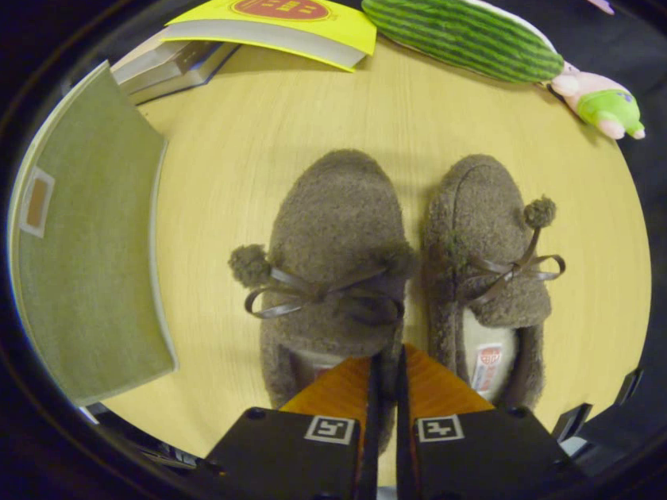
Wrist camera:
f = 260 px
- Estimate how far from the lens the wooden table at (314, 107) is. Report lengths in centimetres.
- approximately 23 cm
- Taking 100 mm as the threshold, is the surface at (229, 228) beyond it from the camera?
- yes
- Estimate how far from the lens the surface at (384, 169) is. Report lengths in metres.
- approximately 0.21 m
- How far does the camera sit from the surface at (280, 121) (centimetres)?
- approximately 22 cm
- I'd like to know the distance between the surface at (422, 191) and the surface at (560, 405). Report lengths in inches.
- approximately 13 in
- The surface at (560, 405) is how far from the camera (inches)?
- approximately 6 in
